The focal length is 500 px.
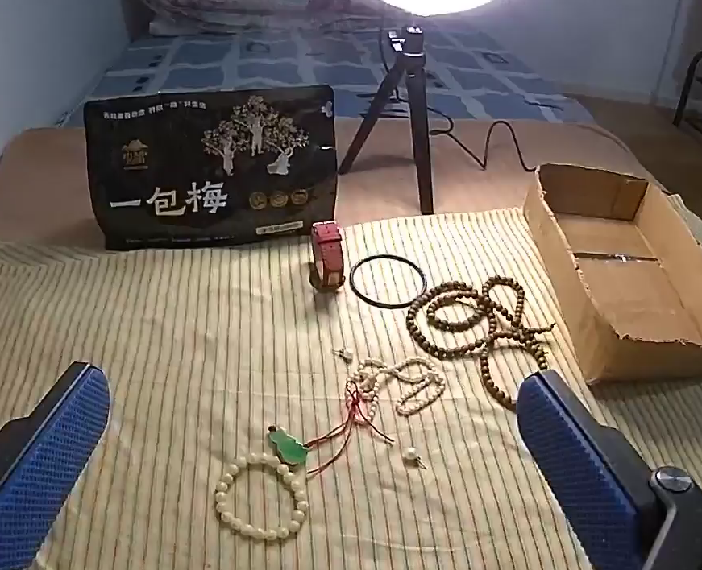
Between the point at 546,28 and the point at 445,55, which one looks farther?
the point at 546,28

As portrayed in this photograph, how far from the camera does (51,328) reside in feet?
1.193

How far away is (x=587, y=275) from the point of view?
1.526 feet

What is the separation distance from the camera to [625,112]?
181.6 cm

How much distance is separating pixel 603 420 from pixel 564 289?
4.88 inches

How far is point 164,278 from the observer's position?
0.426m

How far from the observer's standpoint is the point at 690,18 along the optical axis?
1632 mm

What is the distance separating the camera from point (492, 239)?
0.509 m

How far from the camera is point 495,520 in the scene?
0.288 meters

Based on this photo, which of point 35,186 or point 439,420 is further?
point 35,186

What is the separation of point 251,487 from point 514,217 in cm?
40.5

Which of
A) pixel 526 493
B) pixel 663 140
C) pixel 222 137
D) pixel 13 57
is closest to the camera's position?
pixel 526 493

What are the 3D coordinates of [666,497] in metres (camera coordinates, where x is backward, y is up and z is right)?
(-0.065, -0.037, 0.053)

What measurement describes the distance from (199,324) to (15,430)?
0.326 m

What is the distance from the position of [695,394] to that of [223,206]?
47.1cm

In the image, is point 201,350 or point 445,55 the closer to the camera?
point 201,350

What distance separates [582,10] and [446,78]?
1.239 m

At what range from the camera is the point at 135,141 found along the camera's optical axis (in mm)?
402

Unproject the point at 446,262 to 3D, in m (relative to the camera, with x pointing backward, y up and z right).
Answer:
(-0.476, 0.021, 0.093)

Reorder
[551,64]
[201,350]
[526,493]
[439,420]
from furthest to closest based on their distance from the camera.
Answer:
[551,64]
[201,350]
[439,420]
[526,493]

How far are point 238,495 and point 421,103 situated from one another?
416 mm

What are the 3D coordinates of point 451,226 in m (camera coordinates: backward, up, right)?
(-0.520, 0.061, 0.108)

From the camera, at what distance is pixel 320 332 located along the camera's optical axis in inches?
15.82
